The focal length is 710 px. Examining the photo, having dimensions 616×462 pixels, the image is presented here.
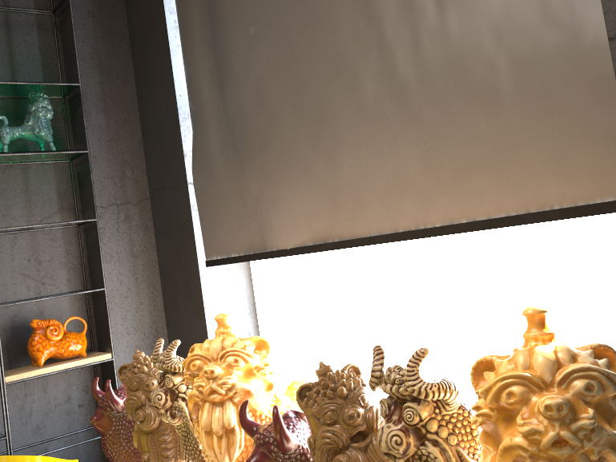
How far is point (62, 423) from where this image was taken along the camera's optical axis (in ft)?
11.8

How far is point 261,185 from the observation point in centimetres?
286

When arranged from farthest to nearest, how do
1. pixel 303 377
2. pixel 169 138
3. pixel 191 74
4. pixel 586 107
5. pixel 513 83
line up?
pixel 303 377
pixel 169 138
pixel 191 74
pixel 513 83
pixel 586 107

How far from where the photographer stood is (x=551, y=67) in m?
1.76

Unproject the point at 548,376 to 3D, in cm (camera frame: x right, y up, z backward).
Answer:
(38, -23, -111)

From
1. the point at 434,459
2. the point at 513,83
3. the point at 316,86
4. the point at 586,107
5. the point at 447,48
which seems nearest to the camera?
the point at 434,459

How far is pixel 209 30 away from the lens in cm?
316

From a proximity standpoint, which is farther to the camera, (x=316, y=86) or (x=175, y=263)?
(x=175, y=263)

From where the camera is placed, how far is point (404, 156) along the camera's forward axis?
87.8 inches

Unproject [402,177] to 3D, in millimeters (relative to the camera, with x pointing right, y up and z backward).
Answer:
(303, 171, -2252)

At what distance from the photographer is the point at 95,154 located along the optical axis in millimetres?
3622

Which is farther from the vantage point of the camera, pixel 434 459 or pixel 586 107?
pixel 586 107

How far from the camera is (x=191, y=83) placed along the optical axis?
10.8 ft

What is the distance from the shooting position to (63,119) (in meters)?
3.73

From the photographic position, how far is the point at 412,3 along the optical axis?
2135 mm

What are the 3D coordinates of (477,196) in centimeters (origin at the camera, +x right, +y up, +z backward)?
(49, 10, -202)

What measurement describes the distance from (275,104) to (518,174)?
1153 mm

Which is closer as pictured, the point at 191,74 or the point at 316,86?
the point at 316,86

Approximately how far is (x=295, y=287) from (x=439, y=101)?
234 cm

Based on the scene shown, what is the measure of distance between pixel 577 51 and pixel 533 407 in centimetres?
99

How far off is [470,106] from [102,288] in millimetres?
2180

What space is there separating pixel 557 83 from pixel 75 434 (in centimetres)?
292

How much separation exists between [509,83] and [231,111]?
144 cm
